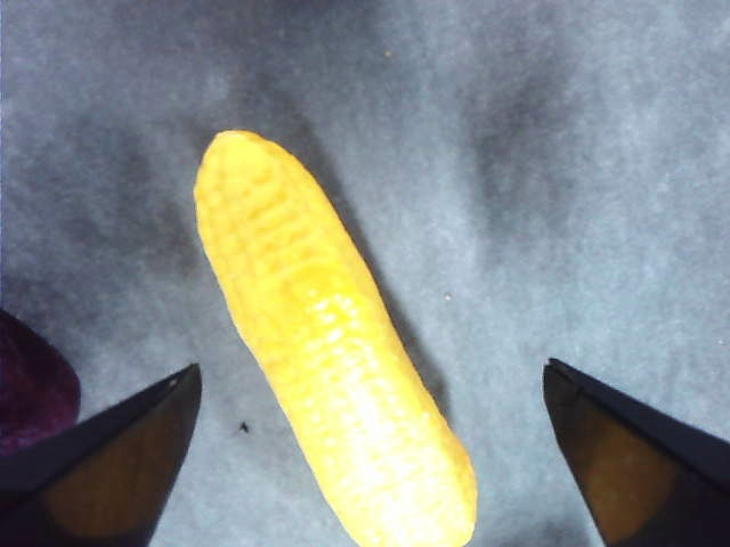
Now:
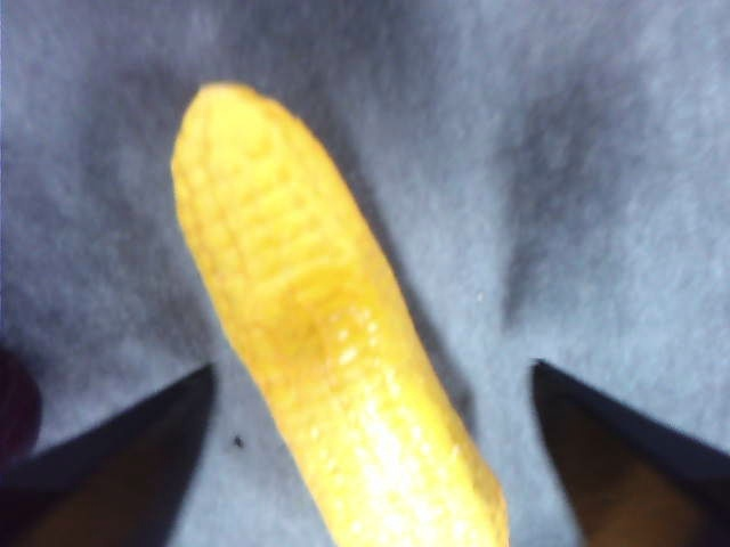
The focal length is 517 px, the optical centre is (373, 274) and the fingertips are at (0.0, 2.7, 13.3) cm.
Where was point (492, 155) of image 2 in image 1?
[451, 182]
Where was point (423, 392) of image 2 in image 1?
[397, 367]
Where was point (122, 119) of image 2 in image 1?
[152, 158]
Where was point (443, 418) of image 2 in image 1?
[414, 389]
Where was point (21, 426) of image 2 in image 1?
[66, 410]
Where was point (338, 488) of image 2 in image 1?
[328, 448]
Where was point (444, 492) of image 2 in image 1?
[416, 451]
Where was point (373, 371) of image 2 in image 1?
[355, 348]
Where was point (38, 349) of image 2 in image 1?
[77, 347]
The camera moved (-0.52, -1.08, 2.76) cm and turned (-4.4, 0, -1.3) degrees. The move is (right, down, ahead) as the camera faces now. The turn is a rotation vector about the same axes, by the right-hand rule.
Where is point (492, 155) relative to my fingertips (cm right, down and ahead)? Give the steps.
Same point in image 1: (451, 182)
Lens distortion: small
Without the rotation = (451, 182) rotated by (4.4, 0, 1.3) degrees = (455, 142)
Shift in x = 455 - 492 = -37 px
Pixels from centre = 455 - 373 = 82 px
Depth = (focal length * move right - pixels from centre * move ahead) / shift = (517 * (-0.52) - 82 * 2.76) / (-37) = (-268.84 - 226.32) / (-37) = -495.16 / (-37) = 13.4 cm
Right of the camera = (x - centre x) * depth / focal length = (492 - 373) * 13.4 / 517 = 3.1 cm
Down from the camera = (y - centre y) * depth / focal length = (155 - 274) * 13.4 / 517 = -3.1 cm
From the fingertips = (right, down, depth) - fingertips = (3.1, -3.1, 13.4) - (0.0, 2.7, 13.3) = (3.1, -5.8, 0.1) cm
Would closing now pinch that exact spot? no
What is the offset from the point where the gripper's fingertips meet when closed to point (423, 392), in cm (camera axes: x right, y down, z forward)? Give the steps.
Same point in image 1: (397, 367)
Lens distortion: small
Without the rotation = (397, 367) rotated by (4.4, 0, 1.3) degrees = (395, 327)
Shift in y = 327 - 392 = -65 px
Pixels from centre = 327 - 274 = 53 px
Depth = (focal length * move down - pixels from centre * move ahead) / shift = (517 * (-1.08) - 53 * 2.76) / (-65) = (-558.36 - 146.28) / (-65) = -704.64 / (-65) = 10.8 cm
Right of the camera = (x - centre x) * depth / focal length = (423 - 373) * 10.8 / 517 = 1.0 cm
Down from the camera = (y - centre y) * depth / focal length = (392 - 274) * 10.8 / 517 = 2.5 cm
From the fingertips = (right, down, depth) - fingertips = (1.0, 2.5, 10.8) - (0.0, 2.7, 13.3) = (1.0, -0.2, -2.5) cm
Would closing now pinch that exact spot? maybe
